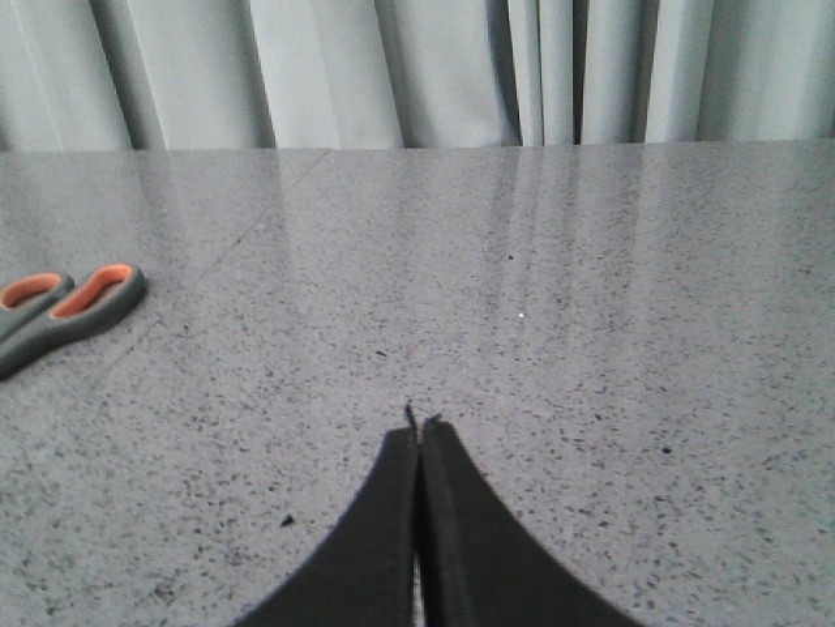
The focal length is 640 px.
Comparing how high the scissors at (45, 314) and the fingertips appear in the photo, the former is higher.
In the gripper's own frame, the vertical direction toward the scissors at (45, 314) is down.
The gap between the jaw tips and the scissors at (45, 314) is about 0.282 meters.
